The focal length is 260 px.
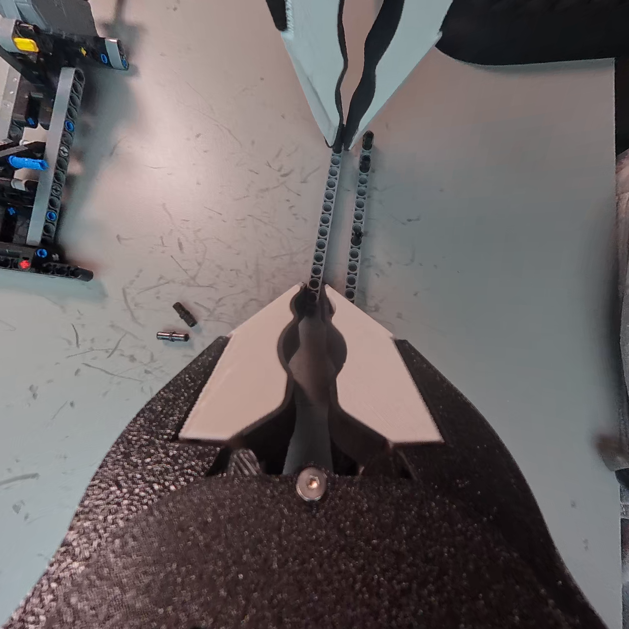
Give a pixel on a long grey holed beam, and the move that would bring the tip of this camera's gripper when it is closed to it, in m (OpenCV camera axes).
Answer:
[325,218], offset (0.007, -0.045, 0.009)

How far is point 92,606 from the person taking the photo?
0.038m

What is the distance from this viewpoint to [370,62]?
0.370ft

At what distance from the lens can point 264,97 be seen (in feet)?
0.594

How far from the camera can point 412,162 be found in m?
0.171

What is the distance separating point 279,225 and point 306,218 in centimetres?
1.7

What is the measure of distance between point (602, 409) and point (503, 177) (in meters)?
0.145

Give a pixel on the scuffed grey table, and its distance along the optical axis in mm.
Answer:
[204, 136], 176 mm

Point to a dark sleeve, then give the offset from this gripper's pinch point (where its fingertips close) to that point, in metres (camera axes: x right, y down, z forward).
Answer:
(527, 27), offset (0.138, -0.171, 0.018)

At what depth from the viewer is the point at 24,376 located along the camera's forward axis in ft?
0.480

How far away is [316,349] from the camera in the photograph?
14.9 cm

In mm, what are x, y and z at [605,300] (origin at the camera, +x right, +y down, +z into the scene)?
(169, -8, 153)

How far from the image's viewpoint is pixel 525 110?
0.178m

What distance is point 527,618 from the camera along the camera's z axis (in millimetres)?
37

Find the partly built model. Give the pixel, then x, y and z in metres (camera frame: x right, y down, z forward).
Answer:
(50, 153), at (-0.154, -0.094, 0.154)

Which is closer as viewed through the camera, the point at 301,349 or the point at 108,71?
the point at 301,349

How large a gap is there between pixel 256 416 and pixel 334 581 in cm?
3.7

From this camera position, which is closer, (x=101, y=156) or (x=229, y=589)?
(x=229, y=589)

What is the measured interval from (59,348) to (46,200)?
0.086m

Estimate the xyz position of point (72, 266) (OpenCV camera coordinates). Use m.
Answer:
(-0.133, -0.026, 0.145)

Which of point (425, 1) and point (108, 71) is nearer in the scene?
point (425, 1)
